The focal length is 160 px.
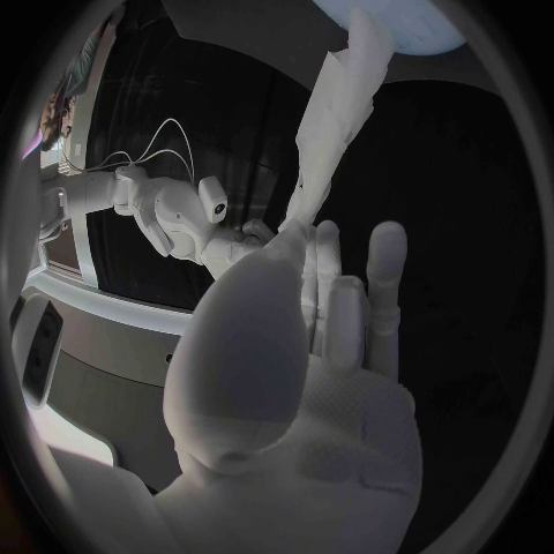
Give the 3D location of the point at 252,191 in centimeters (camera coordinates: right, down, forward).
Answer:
(-19.5, -51.3, 106.8)

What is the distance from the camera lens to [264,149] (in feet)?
3.040

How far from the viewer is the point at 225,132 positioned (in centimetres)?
80.2

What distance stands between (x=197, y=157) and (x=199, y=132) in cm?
13.6

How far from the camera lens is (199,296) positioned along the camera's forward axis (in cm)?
135.5

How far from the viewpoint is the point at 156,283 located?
1.160 metres

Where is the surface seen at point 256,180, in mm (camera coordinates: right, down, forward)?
(-159, -563, 1035)

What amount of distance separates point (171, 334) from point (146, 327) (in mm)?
256

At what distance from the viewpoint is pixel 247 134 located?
2.781 ft

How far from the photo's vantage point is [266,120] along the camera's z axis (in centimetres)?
82.1

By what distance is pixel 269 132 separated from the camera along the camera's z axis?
869 mm

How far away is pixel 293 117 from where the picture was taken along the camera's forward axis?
0.838 m

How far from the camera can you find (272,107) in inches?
30.81

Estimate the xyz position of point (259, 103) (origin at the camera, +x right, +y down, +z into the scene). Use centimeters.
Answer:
(-12.5, -88.7, 75.1)
